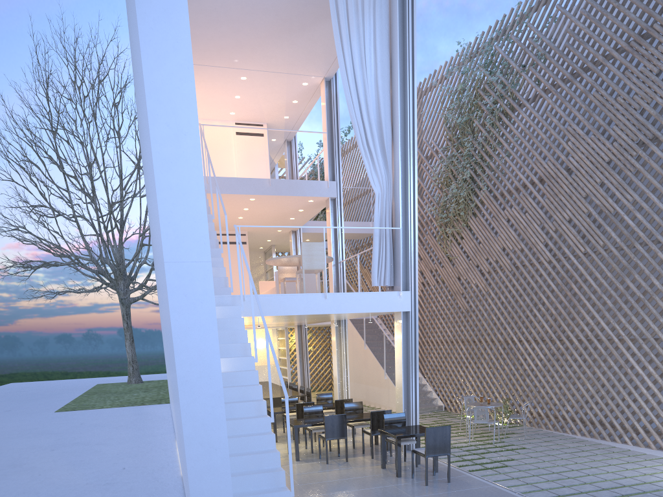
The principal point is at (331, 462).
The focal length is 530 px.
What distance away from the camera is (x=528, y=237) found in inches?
215

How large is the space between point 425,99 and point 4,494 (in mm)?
6675

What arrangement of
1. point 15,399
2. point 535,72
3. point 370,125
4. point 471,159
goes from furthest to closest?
point 15,399, point 471,159, point 535,72, point 370,125

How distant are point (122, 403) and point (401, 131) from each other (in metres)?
7.41

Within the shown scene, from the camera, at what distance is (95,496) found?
390 centimetres

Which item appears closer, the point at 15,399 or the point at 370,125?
the point at 370,125

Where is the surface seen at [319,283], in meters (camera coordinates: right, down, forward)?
(-0.13, -1.95, 5.78)

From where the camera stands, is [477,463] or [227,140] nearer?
[477,463]

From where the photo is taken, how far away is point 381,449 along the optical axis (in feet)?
13.9

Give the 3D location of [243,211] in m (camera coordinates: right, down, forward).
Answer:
(-1.06, -3.03, 6.44)

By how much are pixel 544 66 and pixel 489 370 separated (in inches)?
115

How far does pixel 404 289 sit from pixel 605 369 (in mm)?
1983

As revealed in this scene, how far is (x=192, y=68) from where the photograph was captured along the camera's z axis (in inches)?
81.7

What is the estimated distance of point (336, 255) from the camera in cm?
617

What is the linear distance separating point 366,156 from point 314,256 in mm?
883

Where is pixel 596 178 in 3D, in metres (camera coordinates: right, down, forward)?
(2.32, -2.49, 4.66)

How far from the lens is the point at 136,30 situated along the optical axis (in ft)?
7.62

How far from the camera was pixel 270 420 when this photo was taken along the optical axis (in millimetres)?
3355

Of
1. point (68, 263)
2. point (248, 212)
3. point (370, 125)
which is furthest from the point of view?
point (68, 263)

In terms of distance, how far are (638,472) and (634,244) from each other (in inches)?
78.4

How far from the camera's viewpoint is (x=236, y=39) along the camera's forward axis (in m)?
4.88

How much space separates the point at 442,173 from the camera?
21.8 ft

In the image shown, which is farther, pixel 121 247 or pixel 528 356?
pixel 121 247
